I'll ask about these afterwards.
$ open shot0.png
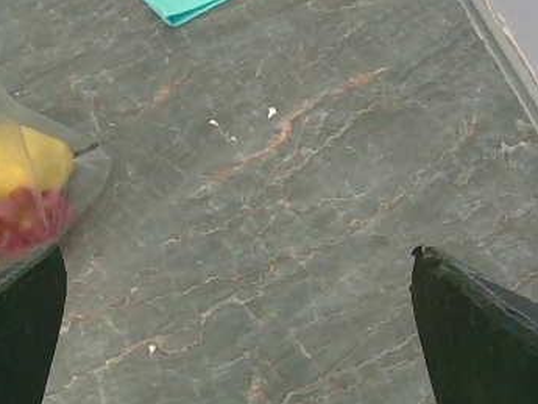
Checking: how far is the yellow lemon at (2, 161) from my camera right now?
15.1 inches.

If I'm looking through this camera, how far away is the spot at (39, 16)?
22.6 inches.

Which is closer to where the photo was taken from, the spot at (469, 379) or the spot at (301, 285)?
The spot at (469, 379).

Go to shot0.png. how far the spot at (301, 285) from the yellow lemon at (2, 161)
8.3 inches.

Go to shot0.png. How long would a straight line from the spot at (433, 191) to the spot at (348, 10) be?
7.6 inches.

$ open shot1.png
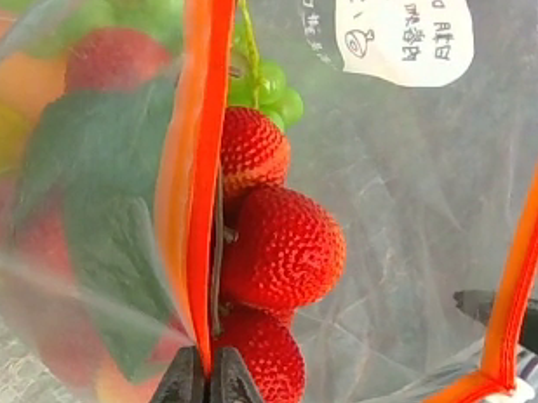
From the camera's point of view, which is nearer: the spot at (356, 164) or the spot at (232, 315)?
The spot at (232, 315).

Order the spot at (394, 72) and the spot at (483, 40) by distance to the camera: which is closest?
The spot at (394, 72).

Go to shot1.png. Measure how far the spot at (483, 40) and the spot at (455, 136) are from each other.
3.4 inches.

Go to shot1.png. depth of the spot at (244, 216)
8.3 inches.

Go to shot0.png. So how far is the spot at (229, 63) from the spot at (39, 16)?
8.1 inches.

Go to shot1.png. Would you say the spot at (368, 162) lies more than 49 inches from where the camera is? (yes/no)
No.

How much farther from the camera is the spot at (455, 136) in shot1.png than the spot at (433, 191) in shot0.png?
5.4 inches.

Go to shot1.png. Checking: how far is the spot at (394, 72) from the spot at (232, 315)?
3.7 inches.

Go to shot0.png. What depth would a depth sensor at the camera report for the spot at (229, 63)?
20.4 inches.

